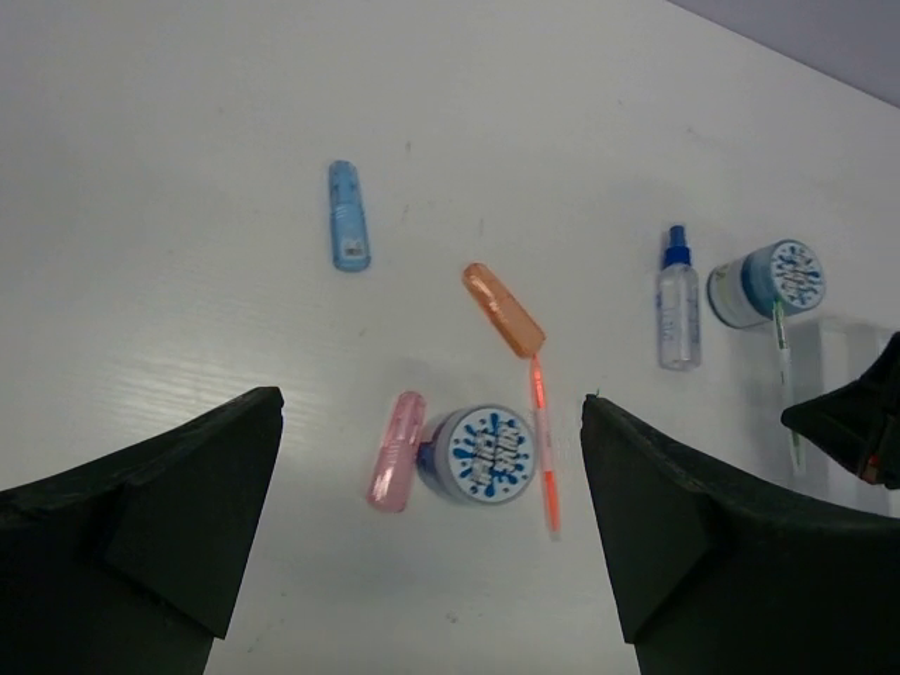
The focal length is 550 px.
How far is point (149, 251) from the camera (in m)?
0.363
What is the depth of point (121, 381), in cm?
34.4
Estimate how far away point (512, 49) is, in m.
0.491
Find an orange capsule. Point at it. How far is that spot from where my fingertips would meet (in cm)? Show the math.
Where the fingertips would meet: pixel (427, 404), depth ≈ 14.9 cm
Orange capsule: pixel (508, 315), depth ≈ 42.9 cm
Ahead = object depth − fingertip depth = 42.9 − 14.9 = 28.0 cm
Right of the fingertips ≈ 5.1 cm
Down from the fingertips ≈ -3.7 cm
Total distance = √(ahead² + right² + down²) = √(28.0² + 5.1² + (-3.7)²) = 28.7 cm
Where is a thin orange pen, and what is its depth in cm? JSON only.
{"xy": [542, 422], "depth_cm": 43.4}
